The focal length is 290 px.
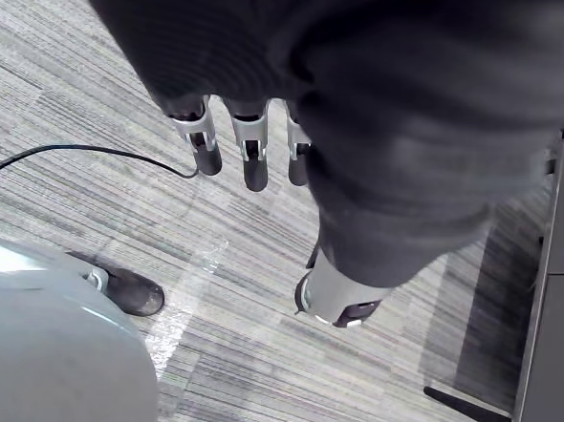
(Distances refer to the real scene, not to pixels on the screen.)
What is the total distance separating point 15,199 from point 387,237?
0.667 meters

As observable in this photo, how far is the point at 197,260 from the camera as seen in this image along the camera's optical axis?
1.971 ft

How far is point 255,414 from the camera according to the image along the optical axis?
1.981 ft

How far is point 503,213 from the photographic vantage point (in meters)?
0.980

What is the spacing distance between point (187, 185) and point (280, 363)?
43.8 cm

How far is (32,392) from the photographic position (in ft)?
0.375

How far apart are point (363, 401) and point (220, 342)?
1.315 ft

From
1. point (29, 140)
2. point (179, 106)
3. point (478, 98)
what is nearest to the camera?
point (478, 98)

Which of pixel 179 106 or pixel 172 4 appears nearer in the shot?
pixel 172 4

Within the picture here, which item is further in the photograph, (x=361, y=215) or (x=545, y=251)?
(x=545, y=251)

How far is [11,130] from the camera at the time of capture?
0.541 m

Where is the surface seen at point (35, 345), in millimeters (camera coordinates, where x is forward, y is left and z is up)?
(125, 105, -57)

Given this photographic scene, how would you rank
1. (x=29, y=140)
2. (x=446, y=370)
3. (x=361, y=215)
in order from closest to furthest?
1. (x=361, y=215)
2. (x=29, y=140)
3. (x=446, y=370)

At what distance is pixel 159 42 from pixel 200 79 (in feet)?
0.041

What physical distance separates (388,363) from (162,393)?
54.2cm

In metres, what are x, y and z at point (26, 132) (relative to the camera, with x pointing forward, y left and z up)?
(0.547, 0.467, 0.144)

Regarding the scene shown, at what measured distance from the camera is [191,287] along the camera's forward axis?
0.590 metres

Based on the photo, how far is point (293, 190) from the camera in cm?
69.6

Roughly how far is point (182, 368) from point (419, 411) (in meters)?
0.645

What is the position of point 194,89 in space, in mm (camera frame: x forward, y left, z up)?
(87, 26, 36)

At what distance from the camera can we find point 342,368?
0.690 m

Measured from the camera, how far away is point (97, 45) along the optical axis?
603 mm

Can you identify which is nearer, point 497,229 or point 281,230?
point 281,230
